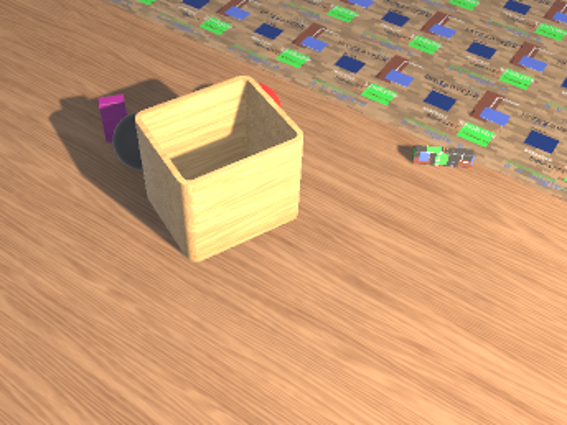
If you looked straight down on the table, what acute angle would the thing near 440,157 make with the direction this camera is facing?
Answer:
88 degrees
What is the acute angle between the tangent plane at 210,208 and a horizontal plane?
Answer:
90 degrees
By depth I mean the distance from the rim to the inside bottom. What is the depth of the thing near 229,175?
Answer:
11 cm
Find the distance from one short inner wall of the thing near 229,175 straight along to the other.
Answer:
12 cm
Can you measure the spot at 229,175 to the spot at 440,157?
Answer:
28 cm
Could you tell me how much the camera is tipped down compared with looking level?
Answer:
49 degrees
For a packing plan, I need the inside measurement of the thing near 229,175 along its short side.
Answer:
11 cm
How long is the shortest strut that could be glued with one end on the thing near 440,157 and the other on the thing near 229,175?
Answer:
16 cm
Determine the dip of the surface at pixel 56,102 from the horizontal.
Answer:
0 degrees
